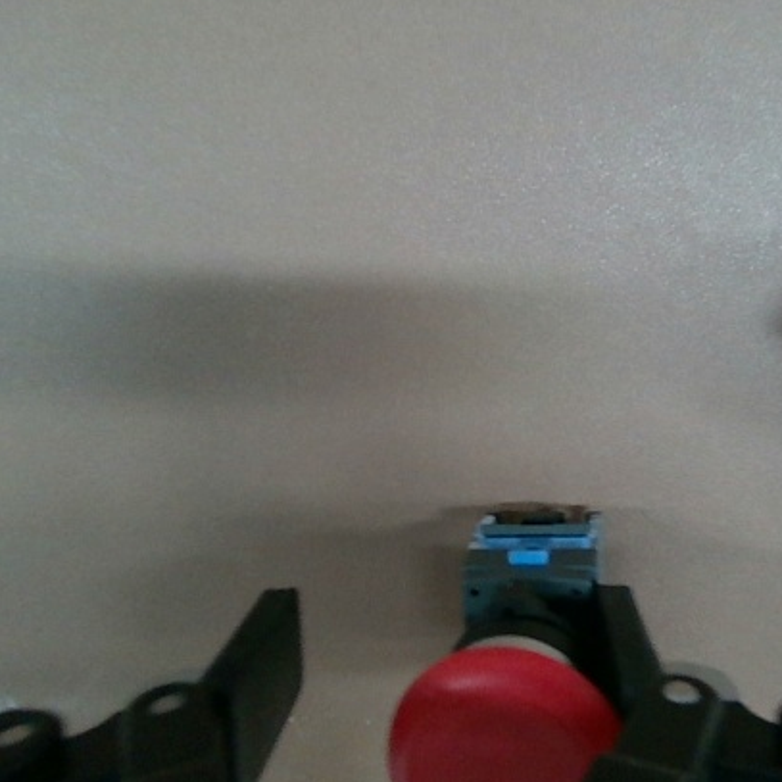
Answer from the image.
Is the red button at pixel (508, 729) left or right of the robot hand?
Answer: Right for the red button at pixel (508, 729).
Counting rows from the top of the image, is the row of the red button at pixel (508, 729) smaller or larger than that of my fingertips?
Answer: The row number is larger for the red button at pixel (508, 729).
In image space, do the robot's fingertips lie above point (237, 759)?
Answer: Yes.
